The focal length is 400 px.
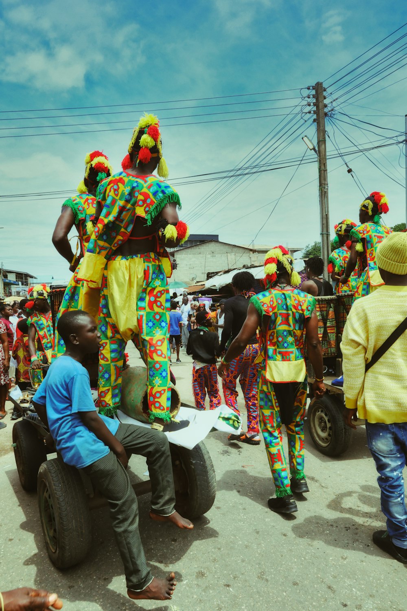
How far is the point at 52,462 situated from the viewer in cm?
259

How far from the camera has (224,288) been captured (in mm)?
18266

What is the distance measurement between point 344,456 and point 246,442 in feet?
4.00

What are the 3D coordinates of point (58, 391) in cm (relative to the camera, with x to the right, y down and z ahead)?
(-84, 50, 231)

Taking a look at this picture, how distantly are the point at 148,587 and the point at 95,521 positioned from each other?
125 cm

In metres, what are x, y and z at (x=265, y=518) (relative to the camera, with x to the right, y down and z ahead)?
(0.50, 1.70, 3.16)

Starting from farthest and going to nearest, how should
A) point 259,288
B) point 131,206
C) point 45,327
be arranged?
1. point 259,288
2. point 45,327
3. point 131,206

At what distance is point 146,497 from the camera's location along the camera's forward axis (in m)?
3.60

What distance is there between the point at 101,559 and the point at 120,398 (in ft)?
3.57

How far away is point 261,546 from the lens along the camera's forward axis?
2764 millimetres

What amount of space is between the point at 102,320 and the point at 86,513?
1347 millimetres

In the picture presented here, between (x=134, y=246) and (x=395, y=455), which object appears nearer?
(x=395, y=455)

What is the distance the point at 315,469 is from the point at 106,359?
8.29 feet

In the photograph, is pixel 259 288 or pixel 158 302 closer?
pixel 158 302

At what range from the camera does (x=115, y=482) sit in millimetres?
2305

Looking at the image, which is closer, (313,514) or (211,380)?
(313,514)

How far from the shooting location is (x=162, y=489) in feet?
8.49

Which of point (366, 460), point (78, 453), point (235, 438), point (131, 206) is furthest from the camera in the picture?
point (235, 438)

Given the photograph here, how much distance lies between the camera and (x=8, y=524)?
324 cm

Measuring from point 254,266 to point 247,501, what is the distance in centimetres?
1635

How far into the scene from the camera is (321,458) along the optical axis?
172 inches

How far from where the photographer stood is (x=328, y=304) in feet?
15.9

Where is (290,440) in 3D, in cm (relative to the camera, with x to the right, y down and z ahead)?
(77, 119, 349)
